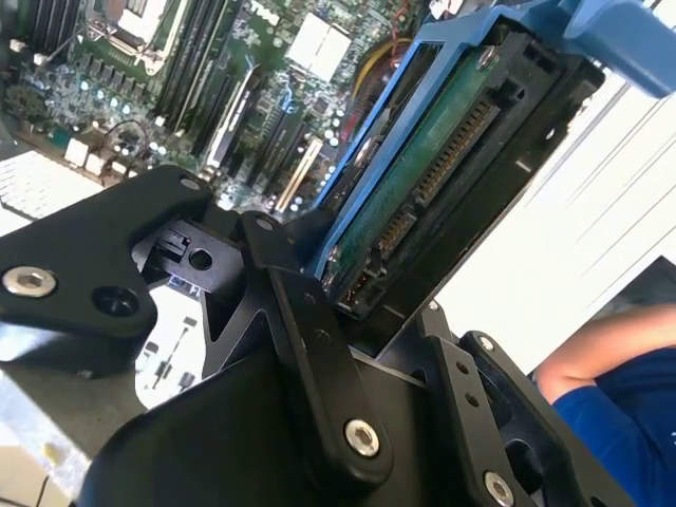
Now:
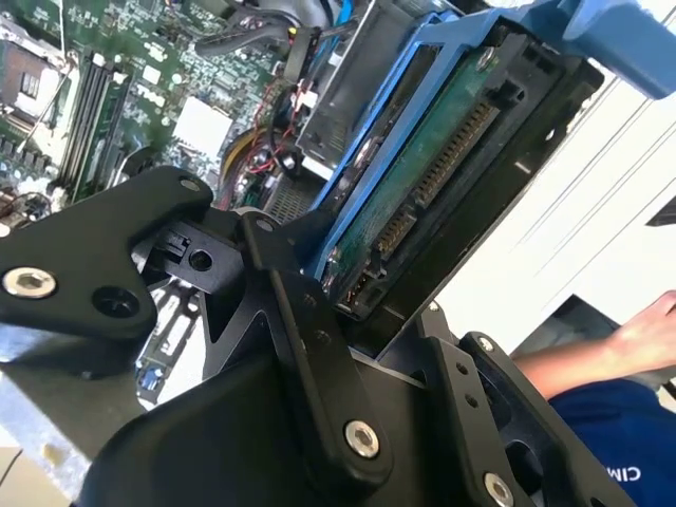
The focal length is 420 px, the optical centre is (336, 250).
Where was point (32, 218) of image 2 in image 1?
[124, 152]
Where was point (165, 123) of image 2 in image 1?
[276, 44]
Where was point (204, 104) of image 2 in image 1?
[322, 21]
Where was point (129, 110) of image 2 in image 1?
[239, 29]
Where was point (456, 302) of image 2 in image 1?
[553, 249]
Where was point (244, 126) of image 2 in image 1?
[361, 47]
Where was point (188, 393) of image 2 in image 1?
on the gripper
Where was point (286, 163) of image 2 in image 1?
hidden
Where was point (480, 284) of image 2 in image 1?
[579, 229]
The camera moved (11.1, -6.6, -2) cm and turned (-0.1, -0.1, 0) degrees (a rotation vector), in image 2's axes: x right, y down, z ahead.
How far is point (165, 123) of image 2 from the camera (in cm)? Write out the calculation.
Match in image 1: (276, 44)
Lens distortion: small
With the camera's turn undone = (276, 44) rotated by (0.1, 0.1, 0) degrees = (277, 43)
Parallax in x = 277 - 165 = 112 px
Pixels from centre = 277 - 336 = -59 px
Depth = (focal length · move right - pixels from centre · move ahead) / parallax = (420 · 11.1 - (-59) · (-2)) / 112 = (4662 - 118) / 112 = 4544 / 112 = 40.6 cm
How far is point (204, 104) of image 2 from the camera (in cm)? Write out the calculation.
Match in image 1: (322, 21)
Lens distortion: small
With the camera's turn undone = (322, 21) rotated by (0.1, 0.1, 0) degrees = (323, 20)
Parallax in x = 323 - 204 = 119 px
Pixels from centre = 323 - 336 = -13 px
Depth = (focal length · move right - pixels from centre · move ahead) / parallax = (420 · 11.1 - (-13) · (-2)) / 119 = (4662 - 26) / 119 = 4636 / 119 = 39.0 cm
